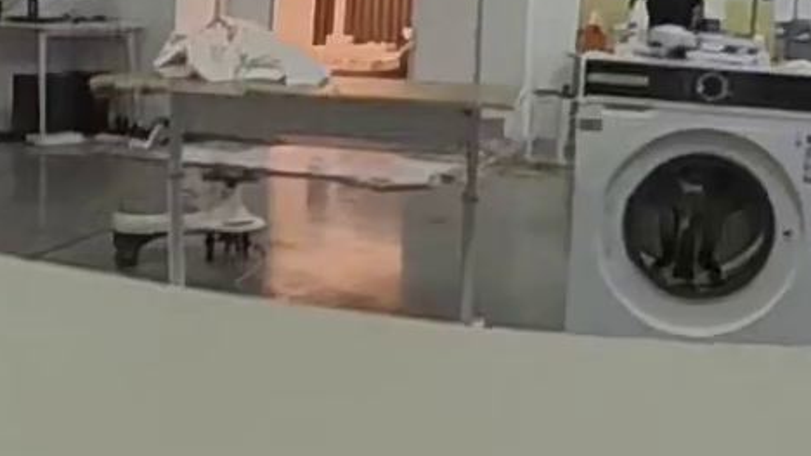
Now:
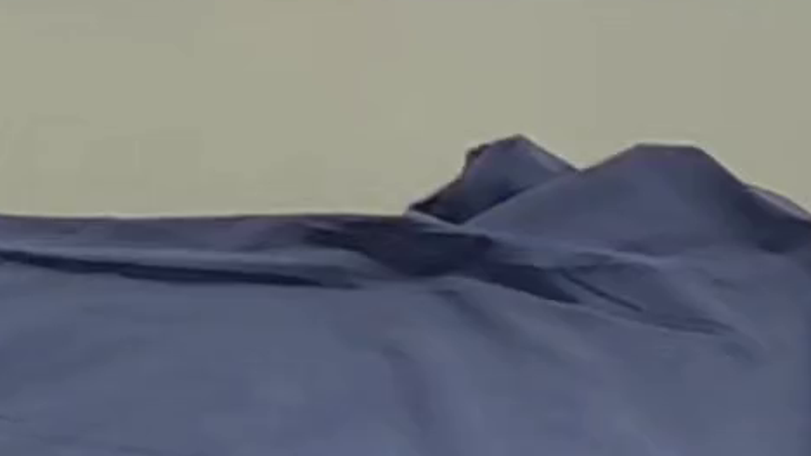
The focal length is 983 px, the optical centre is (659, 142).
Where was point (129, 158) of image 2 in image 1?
out of view
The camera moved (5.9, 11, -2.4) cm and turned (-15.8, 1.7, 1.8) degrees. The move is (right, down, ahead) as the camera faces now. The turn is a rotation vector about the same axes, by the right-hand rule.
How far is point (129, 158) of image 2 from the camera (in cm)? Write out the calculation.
In image 1: out of view, so can't triangulate
Estimated depth: about 56.1 cm
